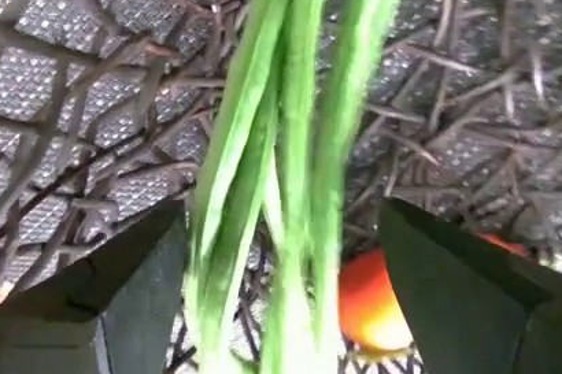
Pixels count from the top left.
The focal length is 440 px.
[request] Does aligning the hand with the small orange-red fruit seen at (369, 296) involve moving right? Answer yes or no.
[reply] yes
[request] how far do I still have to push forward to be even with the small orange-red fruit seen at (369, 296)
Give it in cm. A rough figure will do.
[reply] 6 cm
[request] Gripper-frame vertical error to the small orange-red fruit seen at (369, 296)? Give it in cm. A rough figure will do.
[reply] down by 8 cm
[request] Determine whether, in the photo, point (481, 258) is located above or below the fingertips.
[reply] below
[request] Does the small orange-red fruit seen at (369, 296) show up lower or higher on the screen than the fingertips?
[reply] lower
